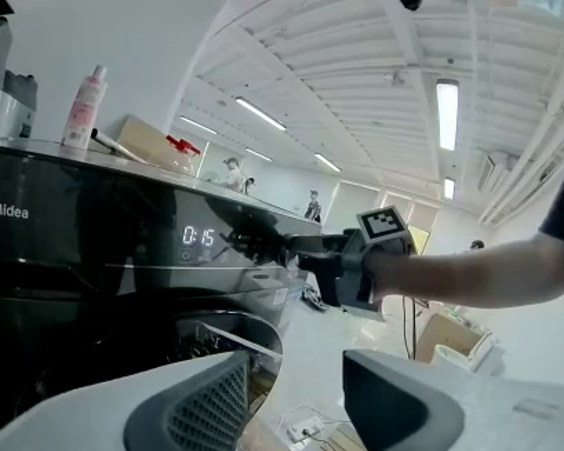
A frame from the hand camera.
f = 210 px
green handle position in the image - no green handle in this image
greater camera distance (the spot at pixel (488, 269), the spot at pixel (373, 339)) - the spot at pixel (373, 339)
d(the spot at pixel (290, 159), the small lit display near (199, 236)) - 6617 millimetres
